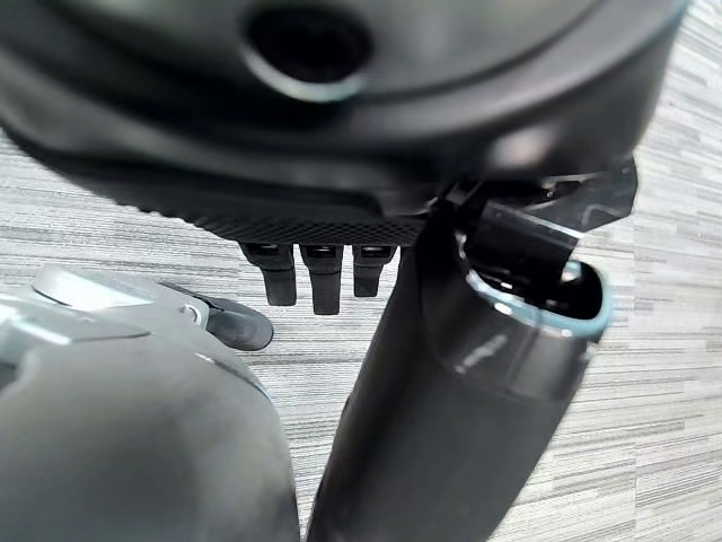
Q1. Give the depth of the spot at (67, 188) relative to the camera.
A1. 50.0 cm

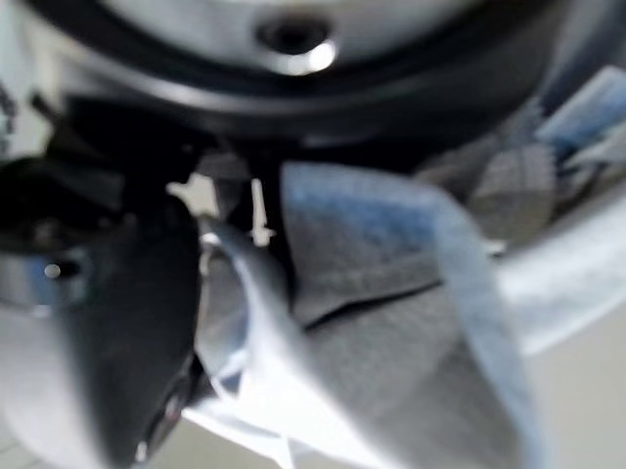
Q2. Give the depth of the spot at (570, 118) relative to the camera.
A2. 6.9 cm

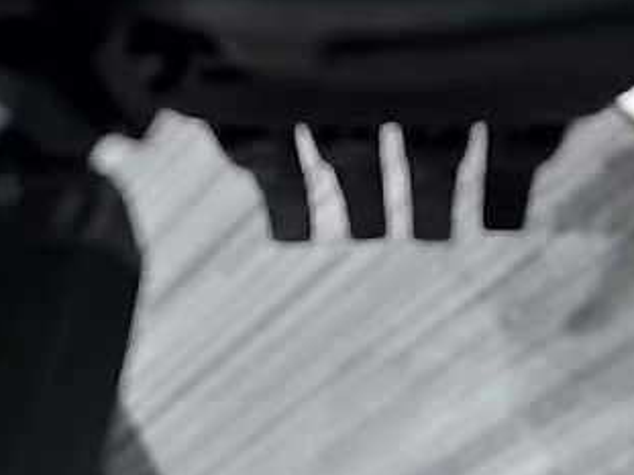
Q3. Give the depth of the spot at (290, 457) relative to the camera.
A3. 80.4 cm

